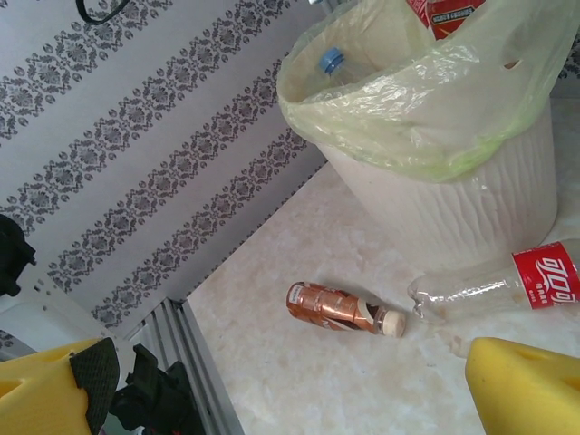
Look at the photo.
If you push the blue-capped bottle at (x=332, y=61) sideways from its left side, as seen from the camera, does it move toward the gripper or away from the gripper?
away from the gripper
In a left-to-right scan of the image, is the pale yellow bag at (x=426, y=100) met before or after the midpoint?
after
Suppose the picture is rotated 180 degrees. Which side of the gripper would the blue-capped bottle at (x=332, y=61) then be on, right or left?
left
